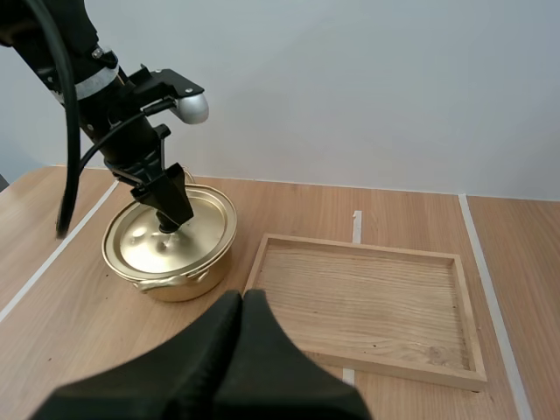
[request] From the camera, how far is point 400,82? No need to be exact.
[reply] Looks like 0.45 meters.
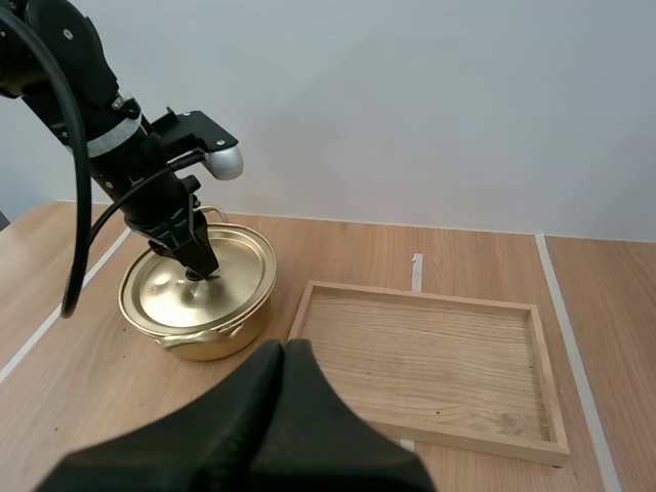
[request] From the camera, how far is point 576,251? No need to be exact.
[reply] Looks like 0.52 meters.
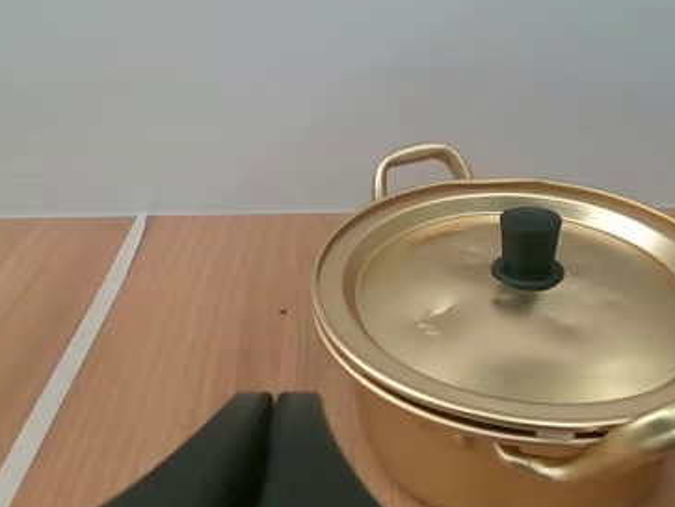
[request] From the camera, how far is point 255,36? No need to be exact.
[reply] Looks like 0.44 meters.
